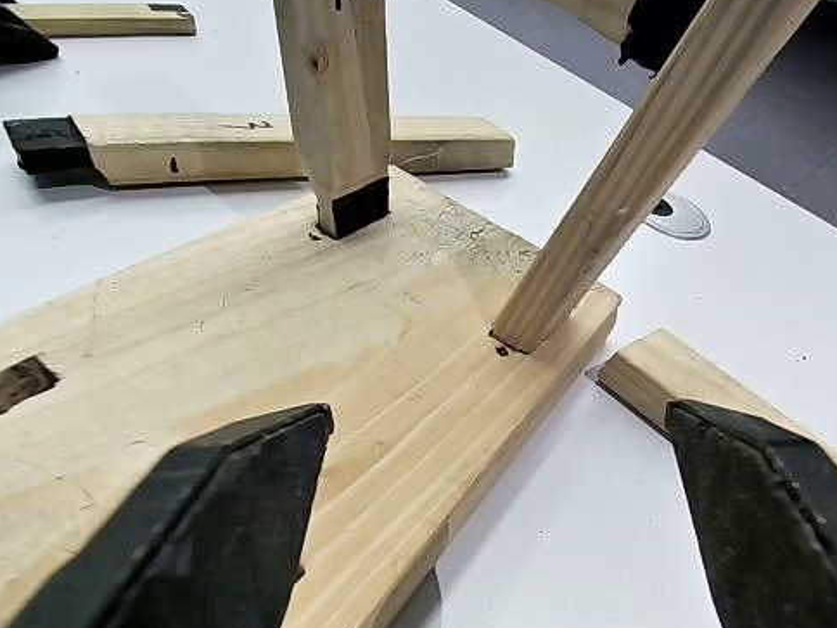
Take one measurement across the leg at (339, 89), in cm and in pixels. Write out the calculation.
Actual span ≈ 3.6 cm
Endpoints: (287, 92), (387, 87)
Span in the image = √((387 - 287)² + (92 - 87)²) = 100 px
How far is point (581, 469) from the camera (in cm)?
19.5
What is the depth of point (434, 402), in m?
0.17
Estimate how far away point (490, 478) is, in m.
0.17
